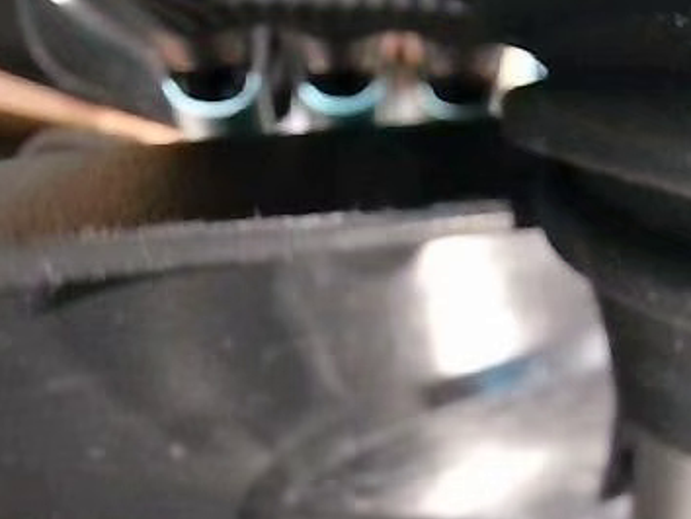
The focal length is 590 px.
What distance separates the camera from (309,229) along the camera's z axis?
79mm

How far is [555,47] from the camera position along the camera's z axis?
2.69 inches

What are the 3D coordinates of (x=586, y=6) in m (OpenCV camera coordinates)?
(0.024, -0.024, 0.061)

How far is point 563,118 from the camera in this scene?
0.216ft

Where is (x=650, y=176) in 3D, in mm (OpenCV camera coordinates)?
(30, -8, 59)

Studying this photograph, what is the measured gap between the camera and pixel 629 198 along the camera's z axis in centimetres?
6.7

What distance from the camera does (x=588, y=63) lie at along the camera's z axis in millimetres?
66

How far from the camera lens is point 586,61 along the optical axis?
6.6 centimetres

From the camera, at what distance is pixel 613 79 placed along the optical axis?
0.062 meters

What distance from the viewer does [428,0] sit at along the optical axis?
0.091 m

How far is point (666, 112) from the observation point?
56mm
